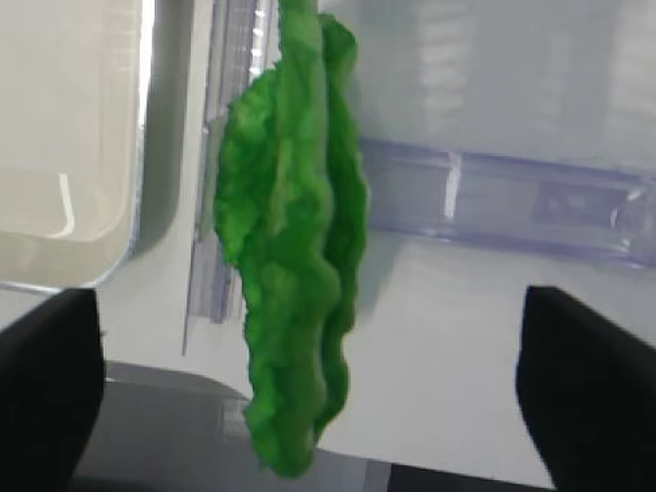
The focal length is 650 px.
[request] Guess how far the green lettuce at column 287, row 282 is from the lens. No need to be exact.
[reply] 12 cm
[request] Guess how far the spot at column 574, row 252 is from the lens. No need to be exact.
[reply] 25 cm
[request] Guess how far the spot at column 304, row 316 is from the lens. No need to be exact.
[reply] 12 cm
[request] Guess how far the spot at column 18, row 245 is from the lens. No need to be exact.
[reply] 24 cm
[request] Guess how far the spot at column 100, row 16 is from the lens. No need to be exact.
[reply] 22 cm
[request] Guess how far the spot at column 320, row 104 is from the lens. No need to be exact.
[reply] 12 cm
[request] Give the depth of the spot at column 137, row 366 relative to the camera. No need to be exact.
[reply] 27 cm
